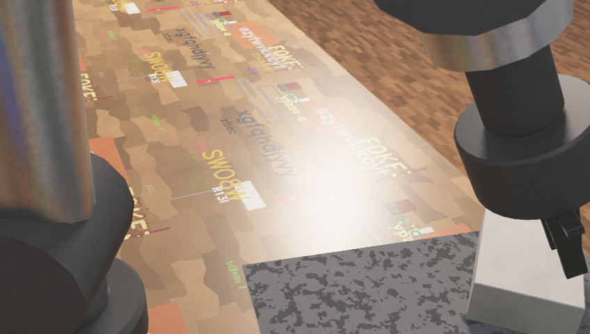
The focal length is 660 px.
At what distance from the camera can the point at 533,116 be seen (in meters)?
0.328

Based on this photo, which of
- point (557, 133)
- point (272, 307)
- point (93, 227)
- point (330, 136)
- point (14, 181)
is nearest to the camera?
point (557, 133)

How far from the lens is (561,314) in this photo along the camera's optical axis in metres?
0.492

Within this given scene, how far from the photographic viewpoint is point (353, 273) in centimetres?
56.3

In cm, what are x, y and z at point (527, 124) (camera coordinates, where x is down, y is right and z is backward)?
(-2.1, 11.6, -33.1)

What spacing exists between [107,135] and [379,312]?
0.382 meters

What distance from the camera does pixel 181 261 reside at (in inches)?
22.47

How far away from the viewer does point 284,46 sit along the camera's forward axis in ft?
3.160

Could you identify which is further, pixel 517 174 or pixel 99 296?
pixel 99 296

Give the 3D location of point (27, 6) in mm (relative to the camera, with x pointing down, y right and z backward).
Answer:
(-80, -133, -330)

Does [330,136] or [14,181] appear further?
[330,136]

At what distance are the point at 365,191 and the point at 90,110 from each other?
0.348m

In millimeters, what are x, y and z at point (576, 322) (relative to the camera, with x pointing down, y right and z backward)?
(115, 208, -491)

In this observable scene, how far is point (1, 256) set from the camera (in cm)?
38.9

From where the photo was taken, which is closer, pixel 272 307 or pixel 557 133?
pixel 557 133

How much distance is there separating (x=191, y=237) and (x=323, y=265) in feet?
0.403

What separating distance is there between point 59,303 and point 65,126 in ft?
0.364

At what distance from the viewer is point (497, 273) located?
51.2 cm

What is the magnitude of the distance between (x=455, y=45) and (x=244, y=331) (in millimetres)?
297

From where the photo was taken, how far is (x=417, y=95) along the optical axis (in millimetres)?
2619

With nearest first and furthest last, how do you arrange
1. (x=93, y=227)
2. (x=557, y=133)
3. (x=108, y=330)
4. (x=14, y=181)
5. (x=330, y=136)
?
1. (x=557, y=133)
2. (x=14, y=181)
3. (x=93, y=227)
4. (x=108, y=330)
5. (x=330, y=136)

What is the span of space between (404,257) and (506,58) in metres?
0.316

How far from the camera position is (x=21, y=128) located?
361 mm
